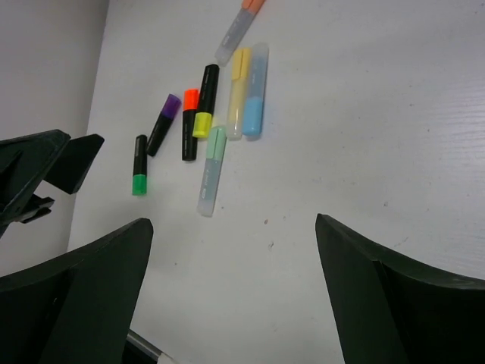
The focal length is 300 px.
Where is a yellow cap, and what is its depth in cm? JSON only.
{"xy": [202, 124], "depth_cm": 41.2}
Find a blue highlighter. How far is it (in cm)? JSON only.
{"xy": [260, 52], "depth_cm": 37.1}
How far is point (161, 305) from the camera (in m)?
0.436
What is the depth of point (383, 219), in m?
0.263
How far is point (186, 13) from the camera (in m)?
0.497
